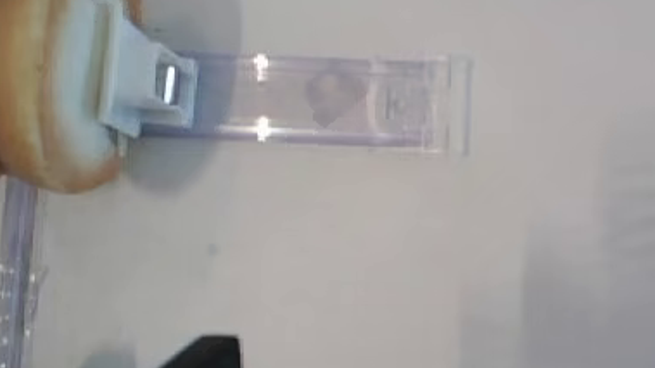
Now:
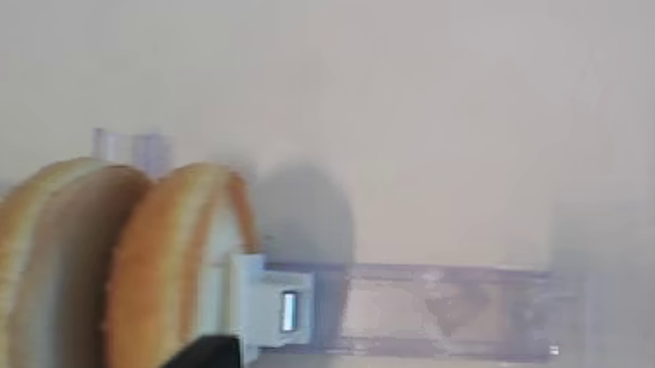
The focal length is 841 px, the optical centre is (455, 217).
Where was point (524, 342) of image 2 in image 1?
[398, 131]
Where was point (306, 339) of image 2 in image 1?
[187, 122]
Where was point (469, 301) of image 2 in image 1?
[347, 92]
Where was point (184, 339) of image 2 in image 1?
[51, 34]
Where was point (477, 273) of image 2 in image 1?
[356, 66]
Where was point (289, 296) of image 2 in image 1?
[170, 70]
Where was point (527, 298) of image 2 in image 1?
[402, 89]
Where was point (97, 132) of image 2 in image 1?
out of view
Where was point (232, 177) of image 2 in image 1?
out of view
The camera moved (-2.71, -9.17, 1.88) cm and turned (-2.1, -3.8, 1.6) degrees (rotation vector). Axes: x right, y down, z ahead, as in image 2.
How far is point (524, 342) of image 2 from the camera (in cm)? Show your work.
Same point in image 1: (398, 131)
Lens distortion: small
Without the rotation = (398, 131) rotated by (2.1, 3.8, -1.6) degrees = (451, 101)
Shift in y = 101 - 342 = -241 px
Pixels from centre = 101 - 217 = -116 px
Depth = (focal length * move down - pixels from centre * move ahead) / shift = (841 * (-9.17) - (-116) * 1.88) / (-241) = (-7711.97 - (-218.08)) / (-241) = -7493.89 / (-241) = 31.1 cm
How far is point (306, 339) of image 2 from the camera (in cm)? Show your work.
Same point in image 1: (187, 122)
Lens distortion: small
Without the rotation = (187, 122) rotated by (2.1, 3.8, -1.6) degrees = (243, 99)
Shift in y = 99 - 339 = -240 px
Pixels from centre = 99 - 217 = -118 px
Depth = (focal length * move down - pixels from centre * move ahead) / shift = (841 * (-9.17) - (-118) * 1.88) / (-240) = (-7711.97 - (-221.84)) / (-240) = -7490.13 / (-240) = 31.2 cm
